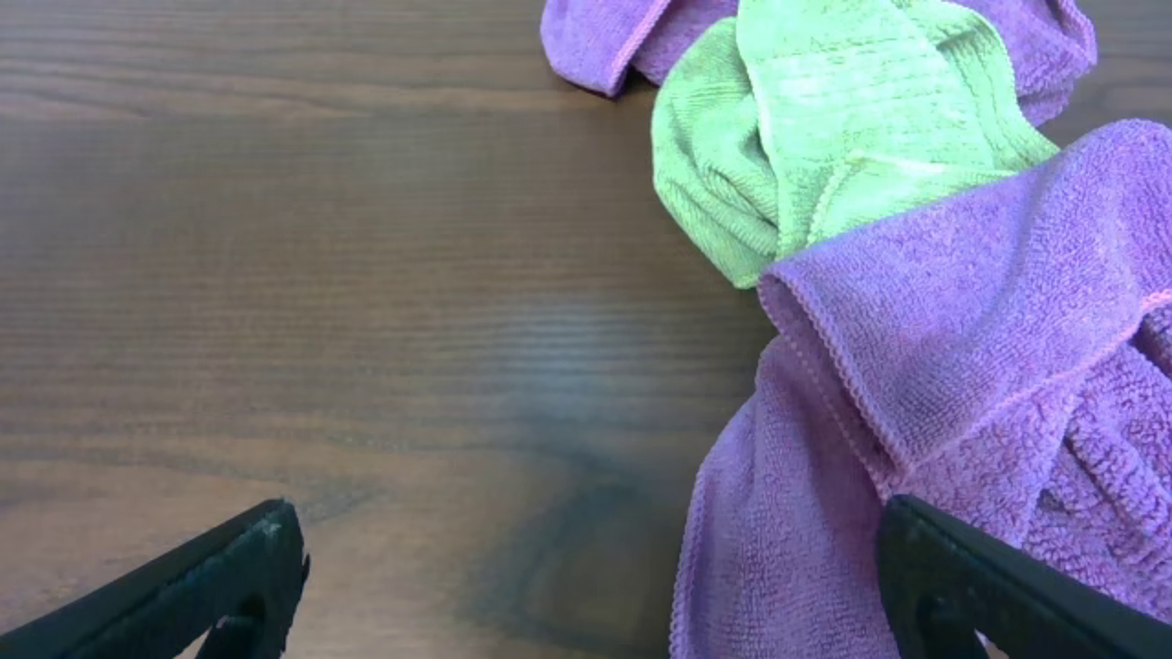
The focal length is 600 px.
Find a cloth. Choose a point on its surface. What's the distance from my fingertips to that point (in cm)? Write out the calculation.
Where the fingertips would meet: at (579, 545), depth: about 9.5 cm
Cloth: at (835, 116), depth: about 21.5 cm
Ahead = object depth - fingertip depth = 21.5 - 9.5 = 12.0 cm
Right of the fingertips: about 9.3 cm
Down from the fingertips: about -11.1 cm
Straight-line distance = sqrt(ahead^2 + right^2 + down^2) = sqrt(12.0^2 + 9.3^2 + (-11.1)^2) = 18.8 cm
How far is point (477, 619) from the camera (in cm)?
16.9
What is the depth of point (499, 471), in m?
0.19
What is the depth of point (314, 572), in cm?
17.5
